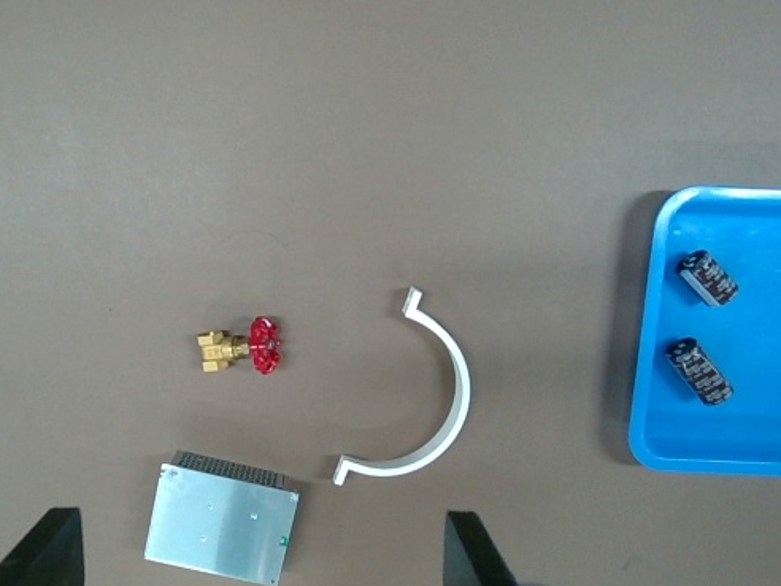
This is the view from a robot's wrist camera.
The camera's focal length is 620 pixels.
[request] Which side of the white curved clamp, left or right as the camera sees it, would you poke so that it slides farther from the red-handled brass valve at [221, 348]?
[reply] left
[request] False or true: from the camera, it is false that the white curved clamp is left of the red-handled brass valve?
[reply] true
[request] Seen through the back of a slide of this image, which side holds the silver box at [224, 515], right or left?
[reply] right
